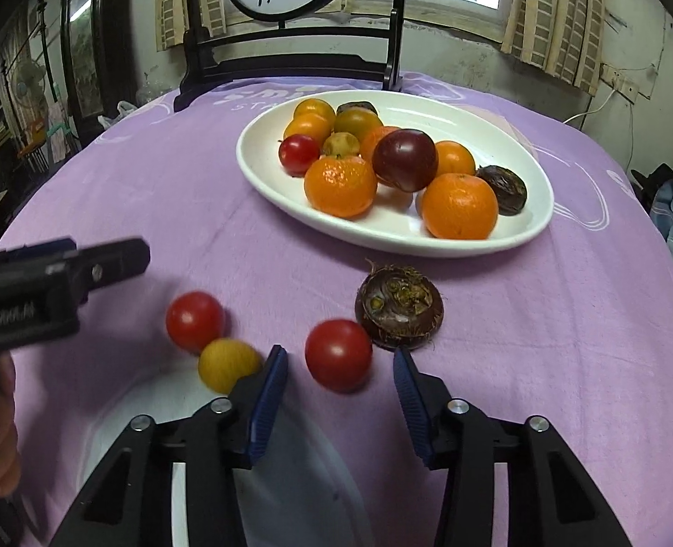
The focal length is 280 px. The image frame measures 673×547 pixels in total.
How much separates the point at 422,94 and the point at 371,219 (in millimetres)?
319

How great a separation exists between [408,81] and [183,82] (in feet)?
1.26

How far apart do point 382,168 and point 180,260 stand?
136 millimetres

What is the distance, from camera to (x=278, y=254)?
6.41 inches

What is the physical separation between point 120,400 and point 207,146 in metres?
0.24

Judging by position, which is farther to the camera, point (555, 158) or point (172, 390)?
point (555, 158)

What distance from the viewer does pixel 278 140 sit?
0.23m

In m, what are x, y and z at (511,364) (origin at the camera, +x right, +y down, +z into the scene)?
(0.091, 0.047, 0.121)

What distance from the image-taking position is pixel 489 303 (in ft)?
0.47

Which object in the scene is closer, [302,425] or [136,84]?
[302,425]

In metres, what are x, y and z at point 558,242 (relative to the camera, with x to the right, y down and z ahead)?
(0.172, -0.025, 0.169)

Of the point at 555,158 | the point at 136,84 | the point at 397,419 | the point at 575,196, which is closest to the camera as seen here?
the point at 397,419

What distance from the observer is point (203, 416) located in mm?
66

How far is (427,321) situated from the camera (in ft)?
0.39

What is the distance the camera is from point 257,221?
0.18 meters

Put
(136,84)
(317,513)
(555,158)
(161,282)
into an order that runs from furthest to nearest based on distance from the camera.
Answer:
(136,84)
(555,158)
(161,282)
(317,513)

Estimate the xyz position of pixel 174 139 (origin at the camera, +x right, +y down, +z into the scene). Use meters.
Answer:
(-0.193, -0.160, 0.270)

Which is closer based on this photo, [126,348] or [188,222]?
[126,348]

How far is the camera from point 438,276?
0.510 ft

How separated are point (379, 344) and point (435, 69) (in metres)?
1.01

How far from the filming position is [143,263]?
11.3 cm

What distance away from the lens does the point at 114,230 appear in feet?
0.59

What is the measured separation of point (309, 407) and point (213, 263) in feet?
0.33
